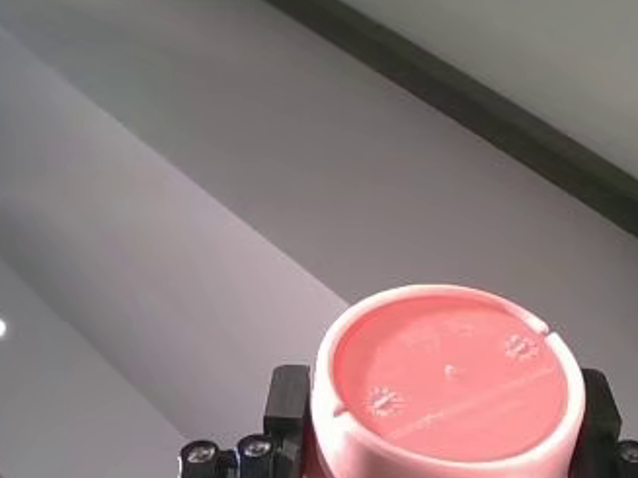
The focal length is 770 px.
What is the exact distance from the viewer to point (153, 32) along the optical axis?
1.083 metres

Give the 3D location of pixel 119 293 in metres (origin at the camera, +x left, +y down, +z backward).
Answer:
(0.284, 0.080, -1.131)

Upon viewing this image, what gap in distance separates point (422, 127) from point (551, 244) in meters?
0.245

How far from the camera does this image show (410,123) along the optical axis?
40.10 inches

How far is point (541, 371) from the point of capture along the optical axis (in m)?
0.151

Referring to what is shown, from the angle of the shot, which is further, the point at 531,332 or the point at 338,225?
the point at 338,225

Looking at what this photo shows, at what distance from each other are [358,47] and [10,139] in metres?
0.518

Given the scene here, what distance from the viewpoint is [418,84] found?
108.7 centimetres

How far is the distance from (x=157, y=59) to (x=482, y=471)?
974mm

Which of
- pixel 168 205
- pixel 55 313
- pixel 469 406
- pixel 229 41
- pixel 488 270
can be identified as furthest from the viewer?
pixel 55 313

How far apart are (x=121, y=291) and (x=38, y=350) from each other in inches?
11.42

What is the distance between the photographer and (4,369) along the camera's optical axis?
1281mm

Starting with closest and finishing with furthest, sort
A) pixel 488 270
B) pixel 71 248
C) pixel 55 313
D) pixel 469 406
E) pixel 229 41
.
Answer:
1. pixel 469 406
2. pixel 488 270
3. pixel 229 41
4. pixel 71 248
5. pixel 55 313

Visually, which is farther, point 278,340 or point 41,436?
point 41,436

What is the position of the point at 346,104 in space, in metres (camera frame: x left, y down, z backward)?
(-0.037, -0.175, -1.022)

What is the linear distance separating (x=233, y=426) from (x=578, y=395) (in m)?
0.960

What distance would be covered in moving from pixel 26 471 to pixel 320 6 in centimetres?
81.4

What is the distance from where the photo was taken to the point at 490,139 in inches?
40.31

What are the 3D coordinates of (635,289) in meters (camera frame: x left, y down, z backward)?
(-0.359, 0.057, -0.843)

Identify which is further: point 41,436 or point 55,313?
point 55,313

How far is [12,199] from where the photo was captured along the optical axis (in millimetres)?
1256

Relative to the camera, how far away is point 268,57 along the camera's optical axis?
1.081 m

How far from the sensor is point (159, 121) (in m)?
0.933
